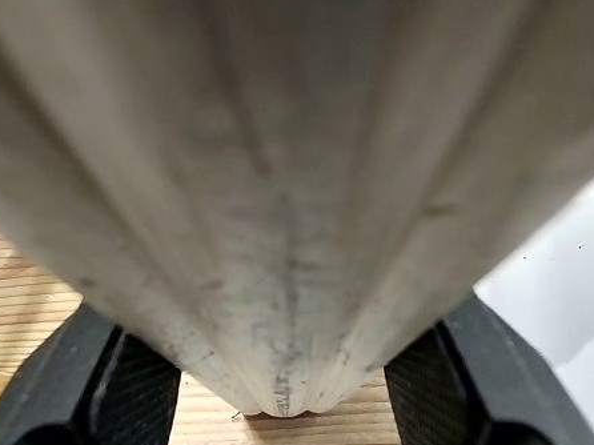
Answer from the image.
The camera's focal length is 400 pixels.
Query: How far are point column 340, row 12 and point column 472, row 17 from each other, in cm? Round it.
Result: 1 cm
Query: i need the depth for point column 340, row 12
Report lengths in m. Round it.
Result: 0.03 m
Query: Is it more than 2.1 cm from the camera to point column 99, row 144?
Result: yep
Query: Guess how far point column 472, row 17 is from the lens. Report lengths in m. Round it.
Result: 0.03 m
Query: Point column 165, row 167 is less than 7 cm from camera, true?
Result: yep
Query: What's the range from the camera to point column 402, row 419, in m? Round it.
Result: 0.08 m
